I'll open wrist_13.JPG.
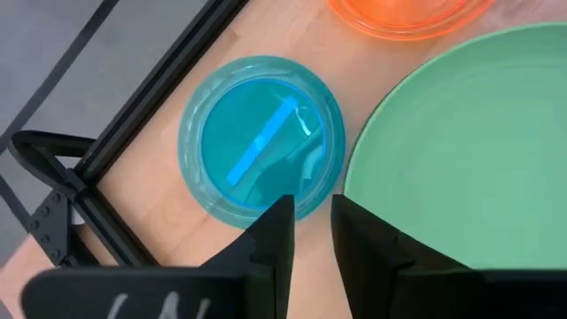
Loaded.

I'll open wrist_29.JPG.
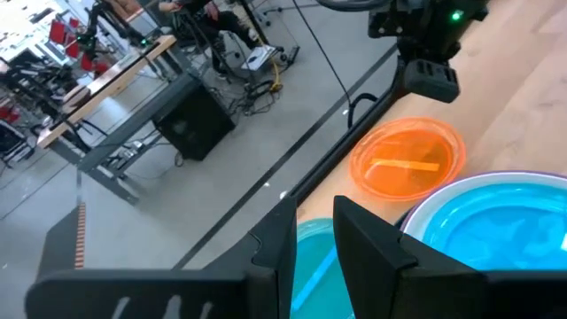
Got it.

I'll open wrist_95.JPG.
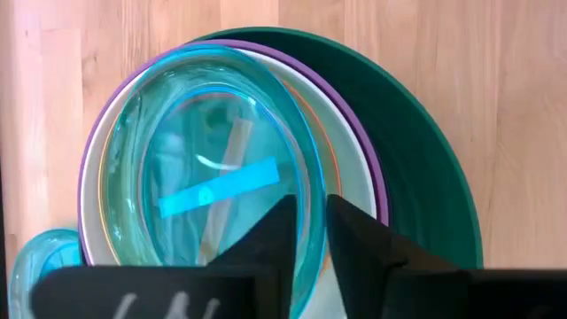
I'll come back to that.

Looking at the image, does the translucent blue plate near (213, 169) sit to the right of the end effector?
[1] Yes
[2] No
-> 2
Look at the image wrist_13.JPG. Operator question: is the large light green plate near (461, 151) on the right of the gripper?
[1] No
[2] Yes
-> 2
